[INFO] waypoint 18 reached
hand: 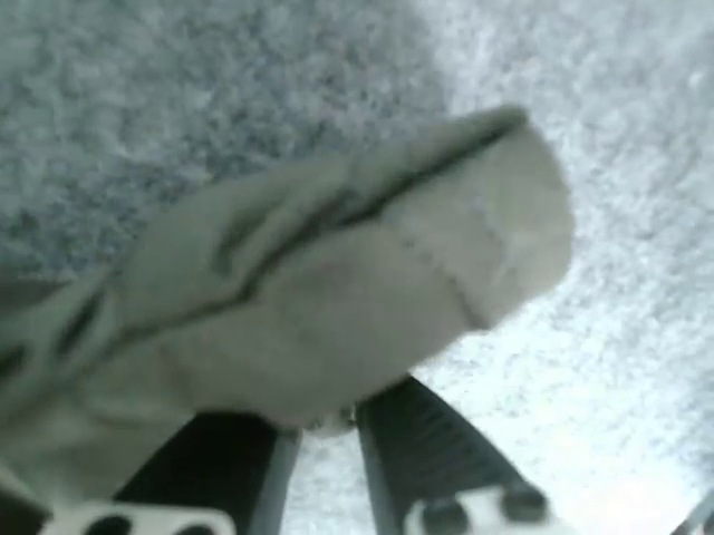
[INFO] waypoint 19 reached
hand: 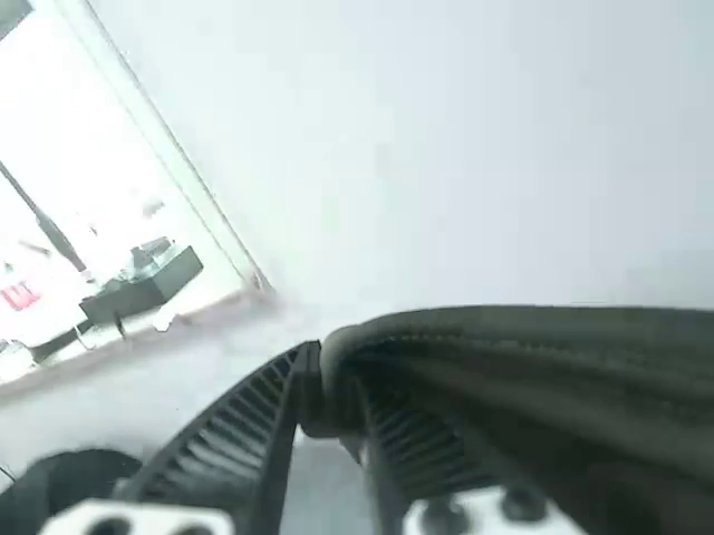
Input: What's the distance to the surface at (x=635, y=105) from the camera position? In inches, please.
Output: 18.9 in.
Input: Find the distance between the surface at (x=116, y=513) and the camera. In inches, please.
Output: 2.8 in.
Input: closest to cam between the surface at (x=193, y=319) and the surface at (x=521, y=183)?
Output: The surface at (x=521, y=183).
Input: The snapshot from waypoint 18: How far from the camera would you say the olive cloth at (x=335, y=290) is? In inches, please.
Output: 3.7 in.
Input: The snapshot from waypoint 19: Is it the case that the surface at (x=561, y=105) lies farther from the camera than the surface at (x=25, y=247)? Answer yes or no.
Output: No.
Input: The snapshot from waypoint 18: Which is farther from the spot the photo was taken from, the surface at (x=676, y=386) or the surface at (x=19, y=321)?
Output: The surface at (x=676, y=386).
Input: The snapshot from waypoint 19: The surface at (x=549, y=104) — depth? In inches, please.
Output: 19.6 in.
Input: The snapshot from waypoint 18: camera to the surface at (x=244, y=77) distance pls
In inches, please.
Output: 3.3 in.
